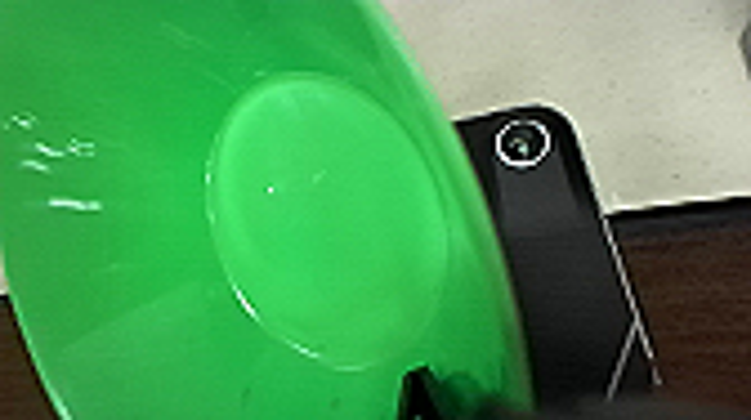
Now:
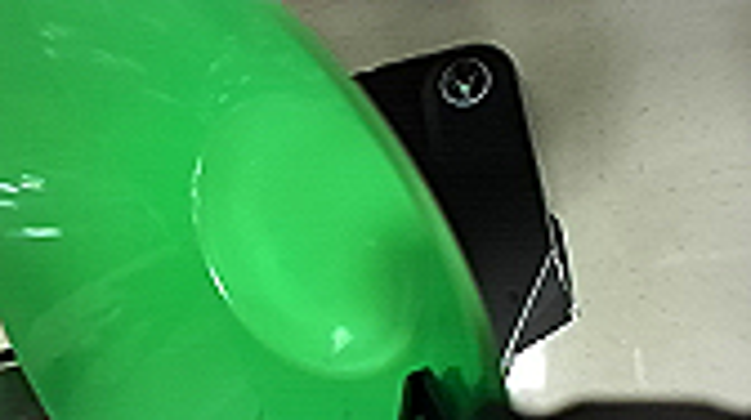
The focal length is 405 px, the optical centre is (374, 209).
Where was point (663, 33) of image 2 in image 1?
[706, 88]
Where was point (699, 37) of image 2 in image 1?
out of view
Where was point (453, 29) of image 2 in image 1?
[488, 87]
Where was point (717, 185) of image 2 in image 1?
out of view
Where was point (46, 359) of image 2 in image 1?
out of view
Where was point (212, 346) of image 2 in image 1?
out of view
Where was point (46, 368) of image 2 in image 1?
out of view
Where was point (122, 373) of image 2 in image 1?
out of view
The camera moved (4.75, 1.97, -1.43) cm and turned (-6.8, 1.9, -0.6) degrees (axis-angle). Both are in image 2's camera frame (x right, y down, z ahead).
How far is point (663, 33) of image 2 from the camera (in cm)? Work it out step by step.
In image 1: (706, 88)
Lens distortion: small
Corrected for the turn = (706, 88) rotated by (6.8, -1.9, 0.6) degrees = (699, 41)
Disparity in x = 699 - 663 = 36 px
Pixels from centre = 699 - 374 = 325 px
Depth = (focal length * move right - pixels from centre * move ahead) / disparity = (405 * 4.75 - 325 * (-1.43)) / 36 = (1923.75 - (-464.75)) / 36 = 2388.5 / 36 = 66.3 cm
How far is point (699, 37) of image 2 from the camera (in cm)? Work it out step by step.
In image 1: out of view, so can't triangulate
Depth by eye ~ 64.7 cm
